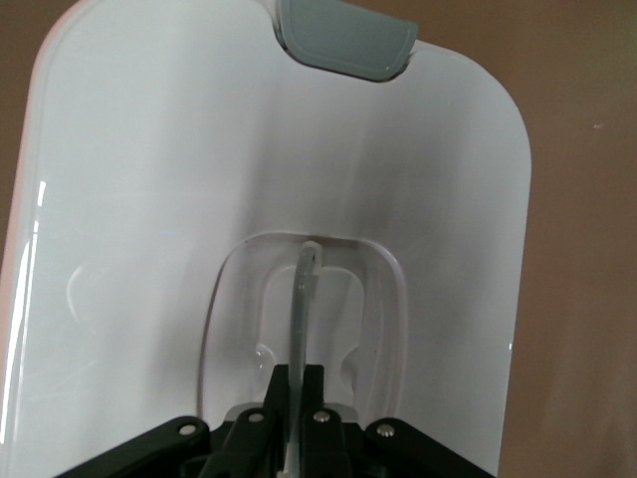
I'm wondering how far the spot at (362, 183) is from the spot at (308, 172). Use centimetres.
about 2.8 centimetres
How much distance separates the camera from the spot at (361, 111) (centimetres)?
about 19.0 centimetres
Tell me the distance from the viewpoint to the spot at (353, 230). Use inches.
about 7.7 inches
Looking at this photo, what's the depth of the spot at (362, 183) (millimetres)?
about 194 millimetres
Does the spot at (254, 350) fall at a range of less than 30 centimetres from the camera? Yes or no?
yes
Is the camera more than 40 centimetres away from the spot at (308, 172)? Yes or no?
no
